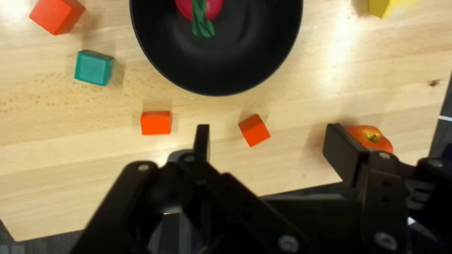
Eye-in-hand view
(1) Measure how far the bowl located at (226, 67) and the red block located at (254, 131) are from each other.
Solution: 9.4 centimeters
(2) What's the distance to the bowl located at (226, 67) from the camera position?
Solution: 32.5 centimeters
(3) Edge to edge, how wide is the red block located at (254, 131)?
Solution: 3.2 centimeters
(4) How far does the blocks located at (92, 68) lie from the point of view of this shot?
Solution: 29.6 centimeters
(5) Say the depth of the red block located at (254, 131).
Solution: 35.4 centimeters
